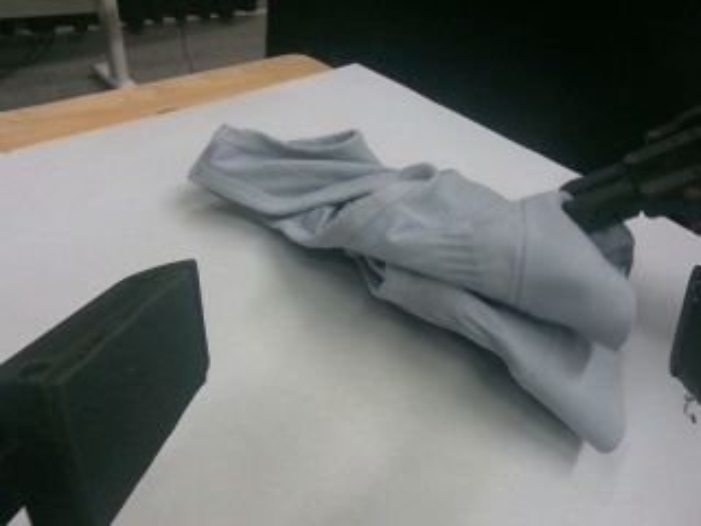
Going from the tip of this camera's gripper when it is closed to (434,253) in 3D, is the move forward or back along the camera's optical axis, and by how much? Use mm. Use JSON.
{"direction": "forward", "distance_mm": 145}

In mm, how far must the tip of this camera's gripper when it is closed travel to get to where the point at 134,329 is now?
66

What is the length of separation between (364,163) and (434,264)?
0.12 m

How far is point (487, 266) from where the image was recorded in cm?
24.9

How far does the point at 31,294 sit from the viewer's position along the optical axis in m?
0.28

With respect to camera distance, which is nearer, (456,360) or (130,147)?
(456,360)

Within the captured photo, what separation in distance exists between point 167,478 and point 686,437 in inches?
11.38

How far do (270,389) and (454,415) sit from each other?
0.10 metres

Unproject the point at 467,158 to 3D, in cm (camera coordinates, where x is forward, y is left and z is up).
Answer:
(47.9, -12.1, 10.7)

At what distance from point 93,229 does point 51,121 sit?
0.618ft

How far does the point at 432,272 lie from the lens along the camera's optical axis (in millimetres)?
262

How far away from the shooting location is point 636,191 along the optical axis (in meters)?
0.25

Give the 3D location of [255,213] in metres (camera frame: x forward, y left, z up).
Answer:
(0.360, 0.069, 0.036)

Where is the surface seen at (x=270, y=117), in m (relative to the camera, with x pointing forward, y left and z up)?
(0.477, 0.077, 0.143)

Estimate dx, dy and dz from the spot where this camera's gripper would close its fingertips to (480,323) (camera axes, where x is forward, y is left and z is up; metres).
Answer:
(0.139, -0.050, -0.025)

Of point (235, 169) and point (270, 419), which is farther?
point (235, 169)

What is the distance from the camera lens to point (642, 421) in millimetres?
273

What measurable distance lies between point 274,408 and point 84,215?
0.640 ft

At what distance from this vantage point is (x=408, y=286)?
272 millimetres

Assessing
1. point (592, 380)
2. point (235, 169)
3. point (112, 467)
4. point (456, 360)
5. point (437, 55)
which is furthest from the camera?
point (437, 55)

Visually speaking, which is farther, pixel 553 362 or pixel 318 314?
pixel 318 314

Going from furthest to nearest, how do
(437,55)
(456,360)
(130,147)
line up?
(437,55)
(130,147)
(456,360)

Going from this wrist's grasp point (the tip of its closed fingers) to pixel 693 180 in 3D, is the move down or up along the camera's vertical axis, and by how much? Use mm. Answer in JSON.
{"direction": "up", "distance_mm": 50}

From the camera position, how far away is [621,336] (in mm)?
239

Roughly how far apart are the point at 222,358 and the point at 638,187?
249mm

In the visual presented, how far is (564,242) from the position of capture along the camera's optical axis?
0.24 metres

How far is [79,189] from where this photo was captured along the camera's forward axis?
355mm
